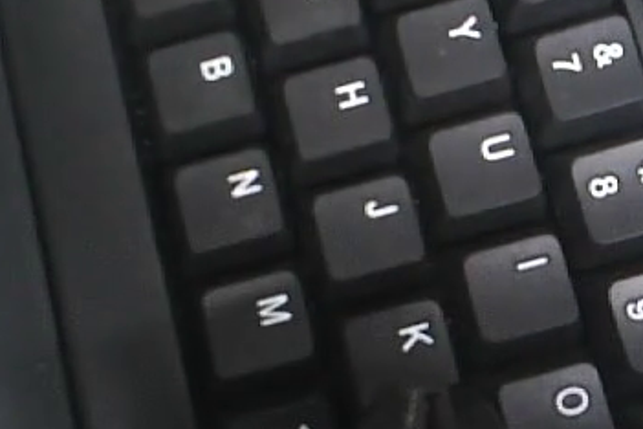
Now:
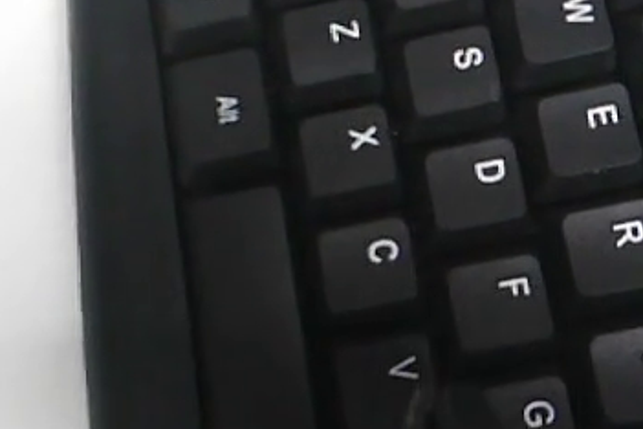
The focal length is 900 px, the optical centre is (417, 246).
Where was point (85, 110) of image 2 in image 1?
out of view
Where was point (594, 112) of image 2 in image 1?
out of view
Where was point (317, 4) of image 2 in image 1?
out of view
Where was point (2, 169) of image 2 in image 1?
out of view
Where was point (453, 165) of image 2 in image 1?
out of view
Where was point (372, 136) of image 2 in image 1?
out of view
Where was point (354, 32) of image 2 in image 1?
out of view
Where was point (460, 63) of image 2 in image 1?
out of view
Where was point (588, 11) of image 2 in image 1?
out of view
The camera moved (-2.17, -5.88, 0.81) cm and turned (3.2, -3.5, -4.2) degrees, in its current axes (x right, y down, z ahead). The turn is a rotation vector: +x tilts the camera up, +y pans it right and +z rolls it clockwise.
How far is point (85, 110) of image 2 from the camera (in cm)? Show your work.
In image 1: out of view, so can't triangulate
Depth ~ 15.9 cm
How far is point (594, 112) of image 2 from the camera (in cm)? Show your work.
In image 1: out of view, so can't triangulate
Depth ~ 14.3 cm
